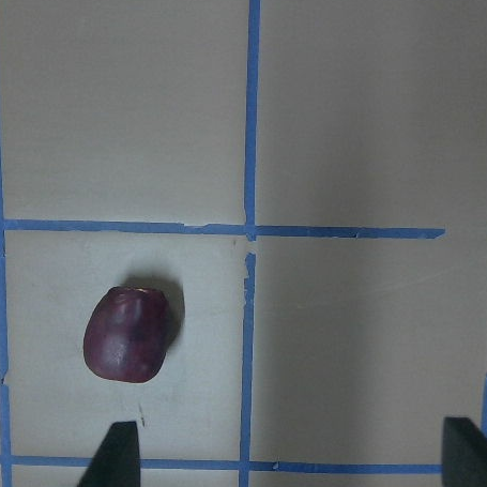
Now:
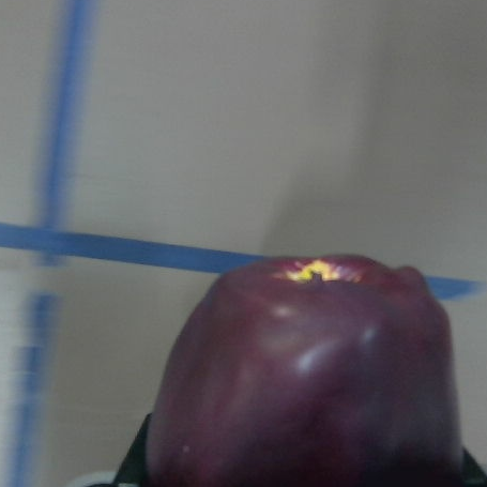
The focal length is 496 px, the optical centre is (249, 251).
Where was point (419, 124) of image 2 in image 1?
[483, 162]
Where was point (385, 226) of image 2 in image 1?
[474, 209]
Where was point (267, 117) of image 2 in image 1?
[415, 168]
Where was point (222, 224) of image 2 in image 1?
[399, 216]
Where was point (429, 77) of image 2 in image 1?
[485, 142]
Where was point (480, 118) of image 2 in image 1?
out of view
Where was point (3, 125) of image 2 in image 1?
[308, 185]
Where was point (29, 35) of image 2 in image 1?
[317, 149]
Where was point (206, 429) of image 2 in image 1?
moved
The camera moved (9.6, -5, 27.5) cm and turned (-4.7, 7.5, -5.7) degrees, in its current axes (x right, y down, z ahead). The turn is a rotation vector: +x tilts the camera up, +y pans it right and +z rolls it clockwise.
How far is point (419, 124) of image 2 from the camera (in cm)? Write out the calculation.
Match in image 1: (483, 162)
Lens distortion: small
With the camera's turn undone = (483, 162) rotated by (4.7, -7.5, 5.7) degrees = (420, 145)
Disparity in y = 145 - 124 = 21 px
Pixels from centre = 145 - 251 = -106 px
Depth = (focal length × move down - pixels from centre × move ahead) / disparity = (496 × (-5) - (-106) × 27.5) / 21 = (-2480 - (-2915)) / 21 = 435 / 21 = 20.7 cm
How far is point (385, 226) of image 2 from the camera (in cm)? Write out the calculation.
Match in image 1: (474, 209)
Lens distortion: small
With the camera's turn undone = (474, 209) rotated by (4.7, -7.5, 5.7) degrees = (406, 189)
Disparity in y = 189 - 226 = -37 px
Pixels from centre = 189 - 251 = -62 px
Depth = (focal length × move down - pixels from centre × move ahead) / disparity = (496 × (-5) - (-62) × 27.5) / (-37) = (-2480 - (-1705)) / (-37) = -775 / (-37) = 20.9 cm
